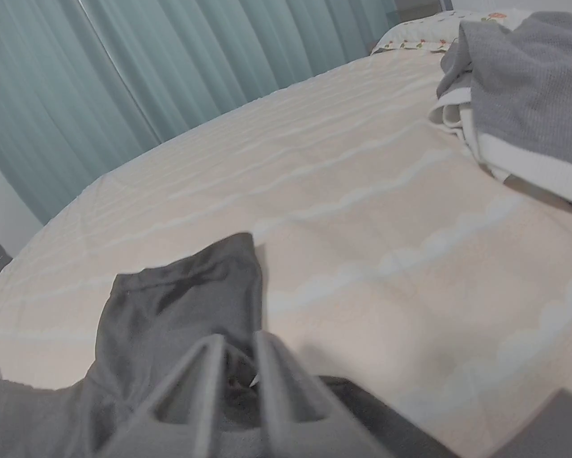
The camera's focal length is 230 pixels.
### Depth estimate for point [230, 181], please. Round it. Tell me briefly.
Roughly 0.30 meters.

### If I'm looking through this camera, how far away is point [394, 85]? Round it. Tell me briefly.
Somewhere near 0.40 meters.

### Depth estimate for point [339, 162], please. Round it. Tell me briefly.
0.24 meters from the camera.

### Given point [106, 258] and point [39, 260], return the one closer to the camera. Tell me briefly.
Going with point [106, 258].

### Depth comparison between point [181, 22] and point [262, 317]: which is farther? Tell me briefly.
Point [181, 22] lies farther out.

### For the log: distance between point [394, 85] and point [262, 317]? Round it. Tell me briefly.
Close to 0.48 meters.

